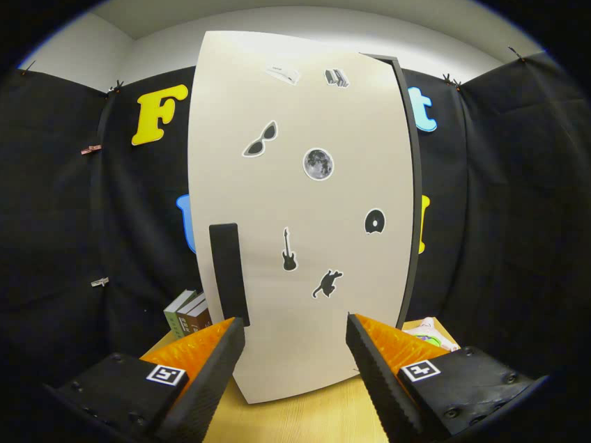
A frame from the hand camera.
<question>The surface at 339,199 or the small packet seen at 431,333, which one's closer?</question>
<answer>Closer: the surface at 339,199</answer>
<question>For my depth test, please say which of the surface at 148,357 and the surface at 445,154 is the farther object.</question>
<answer>Farther: the surface at 445,154</answer>
<question>how far away is the surface at 187,81 from the camera in this shot
Use inches.</question>
<answer>It's roughly 27.0 inches from the lens.</answer>
<question>Distance from the surface at 466,174 to the small packet seen at 431,333? Use inches.</question>
<answer>They're about 33.5 inches apart.</answer>
<question>How far off is the surface at 443,236 from whoever took this picture? Use inches.</question>
<answer>Estimated at 35.7 inches.</answer>
<question>In terms of distance to the camera, which is greater: the surface at 466,174 or the surface at 185,86?</question>
<answer>The surface at 466,174.</answer>
